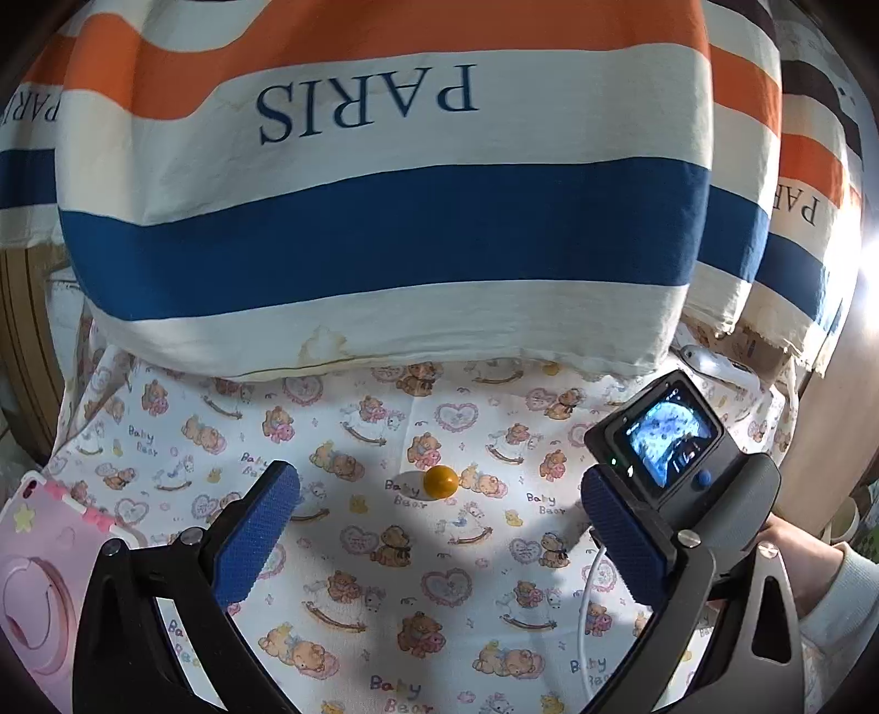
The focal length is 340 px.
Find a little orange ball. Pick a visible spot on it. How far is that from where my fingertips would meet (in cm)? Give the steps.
Where the fingertips would meet: at (437, 454), depth ~ 13.1 cm
Little orange ball: at (440, 479), depth ~ 26.6 cm
Forward = object depth - fingertip depth = 26.6 - 13.1 = 13.5 cm
Right of the fingertips ~ 0.3 cm
Down from the fingertips ~ 5.8 cm
Total distance = sqrt(forward**2 + right**2 + down**2) = sqrt(13.5**2 + 0.3**2 + 5.8**2) = 14.7 cm
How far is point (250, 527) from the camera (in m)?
0.073
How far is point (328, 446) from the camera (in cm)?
28.0
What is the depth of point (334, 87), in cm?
13.1
